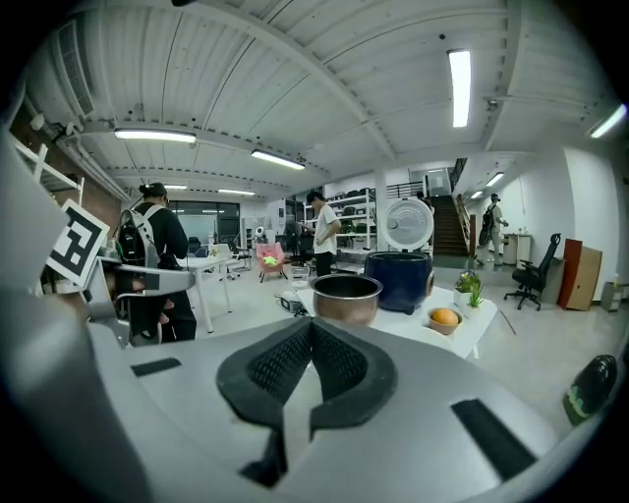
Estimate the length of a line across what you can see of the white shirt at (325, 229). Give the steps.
Physical span: about 57.2 cm
Edge pixels: (324, 251), (327, 205)
Apparent span = sqrt((327 - 324)^2 + (251 - 205)^2) = 46 px
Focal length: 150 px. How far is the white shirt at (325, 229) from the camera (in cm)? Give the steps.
Distance = focal length * physical span / apparent span = 150 * 57.2 / 46 = 186.5 cm
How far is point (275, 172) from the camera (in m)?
3.916
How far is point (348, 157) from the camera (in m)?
3.185
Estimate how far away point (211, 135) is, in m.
1.832
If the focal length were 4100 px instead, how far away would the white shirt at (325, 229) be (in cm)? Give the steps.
Distance = focal length * physical span / apparent span = 4100 * 57.2 / 46 = 5098.3 cm
